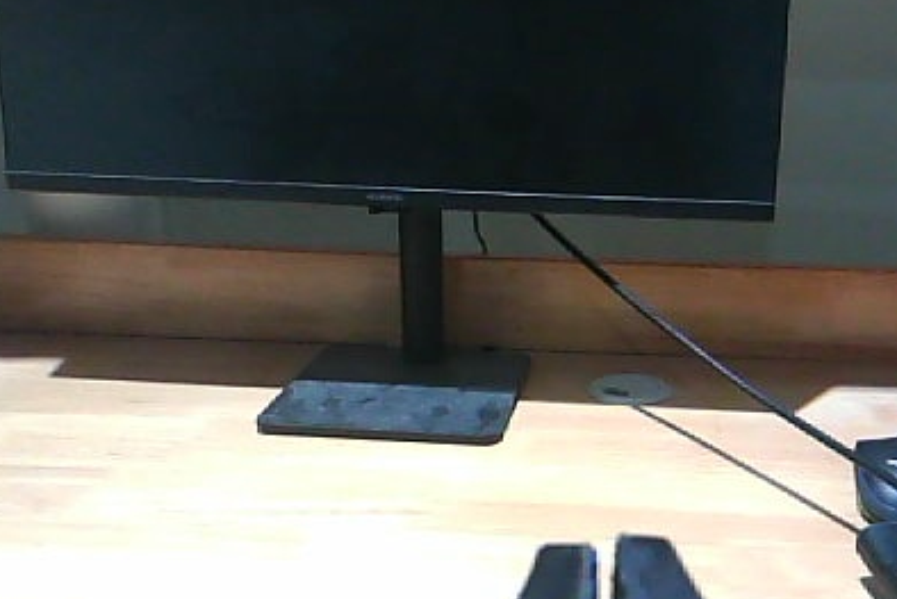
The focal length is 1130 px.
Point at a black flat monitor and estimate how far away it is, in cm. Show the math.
Position in the image: (388, 14)
Endpoints: (5, 137), (779, 137)
Span in pixels = 779 - 5 = 774 px
True span ≈ 53.1 cm
Distance from the camera = focal length * true span / span in pixels = 1130 * 53.1 / 774 = 77.5 cm
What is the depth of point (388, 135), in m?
0.773
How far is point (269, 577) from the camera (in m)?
0.608
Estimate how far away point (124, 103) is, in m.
0.774
